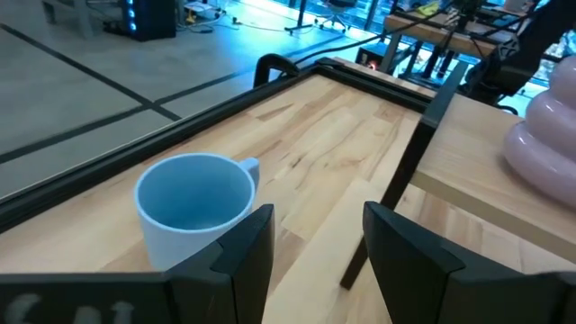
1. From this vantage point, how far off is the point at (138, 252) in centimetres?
It's about 26.6cm away.
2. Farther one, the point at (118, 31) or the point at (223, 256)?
The point at (118, 31) is more distant.
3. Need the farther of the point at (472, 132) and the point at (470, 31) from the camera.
The point at (470, 31) is deeper.
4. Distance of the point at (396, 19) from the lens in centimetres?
Somewhere near 184.0cm.
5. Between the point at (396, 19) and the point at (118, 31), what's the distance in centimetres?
Roughly 268.3cm.
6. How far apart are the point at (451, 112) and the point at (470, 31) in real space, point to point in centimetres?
Just about 201.4cm.
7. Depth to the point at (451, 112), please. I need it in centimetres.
27.8cm.
